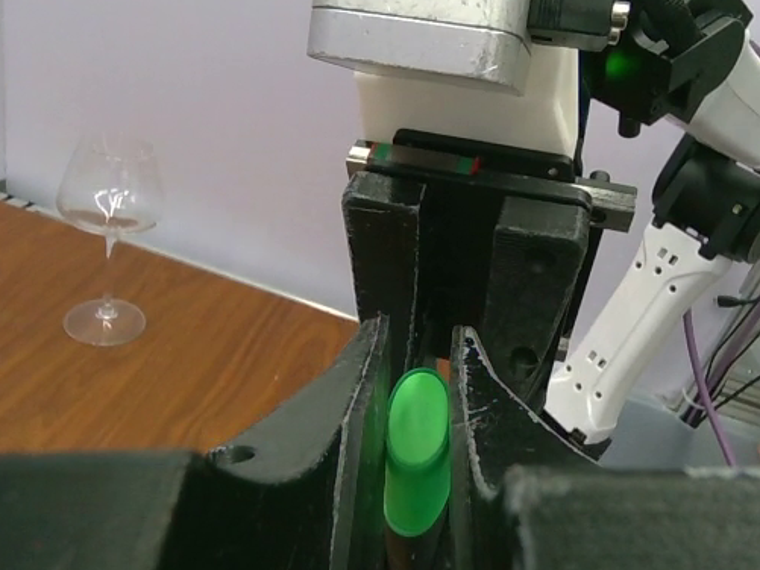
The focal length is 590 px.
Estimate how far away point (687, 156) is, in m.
0.462
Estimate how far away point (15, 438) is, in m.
0.492
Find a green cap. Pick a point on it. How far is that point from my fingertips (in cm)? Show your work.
Where the fingertips would meet: at (421, 337), depth ≈ 14.8 cm
Green cap: at (419, 458), depth ≈ 13.0 cm
Ahead = object depth − fingertip depth = 13.0 − 14.8 = -1.8 cm
Right of the fingertips ≈ 0.1 cm
Down from the fingertips ≈ 2.4 cm
Distance = √(ahead² + right² + down²) = √((-1.8)² + 0.1² + 2.4²) = 3.0 cm
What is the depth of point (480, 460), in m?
0.073
